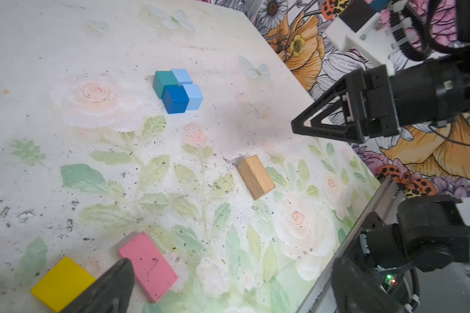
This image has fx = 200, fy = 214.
1. Question for the scene: gripper goes 70 cm ahead in its facing direction — is the light blue cube near (191, 89) still beyond it? Return a boolean.
False
2. What's the offset between my fingertips and the teal cube near (165, 79), per axis of my own frame?
Left 10.8 cm; up 3.9 cm; forward 29.1 cm.
3. need to line the fingers up with the pink brick near (155, 273), which way, left or right?
Left.
4. to point at the light blue cube near (191, 89) how must the gripper move in left right and up down
Left 6.9 cm; up 2.2 cm.
5. What's the z-distance of the pink brick near (155, 273) from the camera?
~20.7 cm.
6. Looking at this wrist-camera photo, should the end effector go up or down to be pointed right at the pink brick near (155, 273)?
Down.
